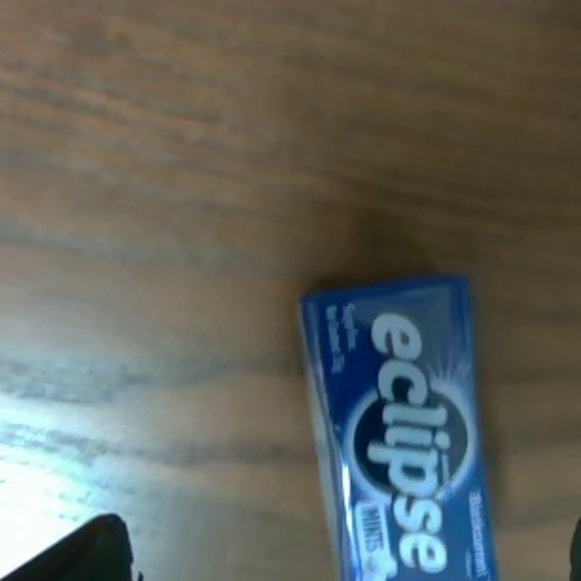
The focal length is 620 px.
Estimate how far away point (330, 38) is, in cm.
14.8
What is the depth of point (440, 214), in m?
0.16
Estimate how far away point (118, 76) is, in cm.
14.4
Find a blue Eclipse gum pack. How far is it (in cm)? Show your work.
Position in the image: (383, 332)
Endpoints: (321, 455), (478, 436)
Span in pixels = sqrt((478 - 321)**2 + (455 - 436)**2) = 158 px
Physical span ~ 3.7 cm
Distance from the camera = focal length * physical span / span in pixels = 620 * 3.7 / 158 = 14.5 cm
